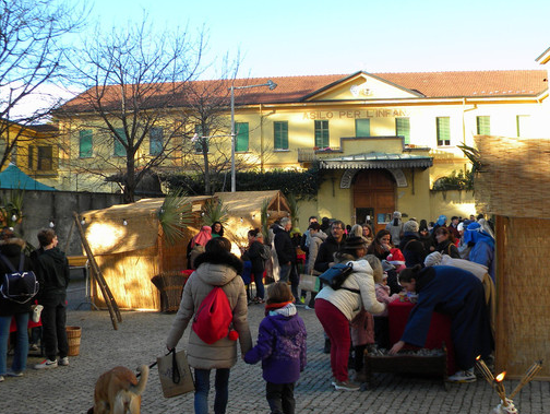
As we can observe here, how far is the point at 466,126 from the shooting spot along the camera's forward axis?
41.0 m

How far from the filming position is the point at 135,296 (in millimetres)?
14435

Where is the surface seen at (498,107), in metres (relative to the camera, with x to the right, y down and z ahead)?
(13.73, -6.11, 40.84)

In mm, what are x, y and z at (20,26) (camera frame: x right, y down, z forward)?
(-6329, -4479, 16862)

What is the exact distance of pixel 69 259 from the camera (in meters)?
16.0

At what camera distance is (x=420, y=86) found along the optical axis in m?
44.0

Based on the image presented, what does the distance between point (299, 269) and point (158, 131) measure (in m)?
12.6

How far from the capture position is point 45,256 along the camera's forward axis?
8513mm

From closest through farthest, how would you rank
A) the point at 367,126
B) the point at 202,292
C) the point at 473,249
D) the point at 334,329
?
the point at 202,292 → the point at 334,329 → the point at 473,249 → the point at 367,126

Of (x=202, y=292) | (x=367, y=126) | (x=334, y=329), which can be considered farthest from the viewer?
(x=367, y=126)

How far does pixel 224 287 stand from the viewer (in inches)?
207

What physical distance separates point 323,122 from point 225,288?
123 feet

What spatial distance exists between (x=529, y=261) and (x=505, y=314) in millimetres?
631

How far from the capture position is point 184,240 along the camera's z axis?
15.1 metres

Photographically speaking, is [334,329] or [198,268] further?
[334,329]

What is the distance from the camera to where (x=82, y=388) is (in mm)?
7518

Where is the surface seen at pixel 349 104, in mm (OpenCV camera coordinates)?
(4657, -6386, 41603)

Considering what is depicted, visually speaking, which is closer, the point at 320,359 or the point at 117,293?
the point at 320,359

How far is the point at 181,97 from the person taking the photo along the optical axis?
2667 cm

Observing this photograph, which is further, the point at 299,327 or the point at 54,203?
the point at 54,203

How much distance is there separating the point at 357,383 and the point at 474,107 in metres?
36.4

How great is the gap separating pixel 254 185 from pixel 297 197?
2685 mm

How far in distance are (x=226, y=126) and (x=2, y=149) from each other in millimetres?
13900
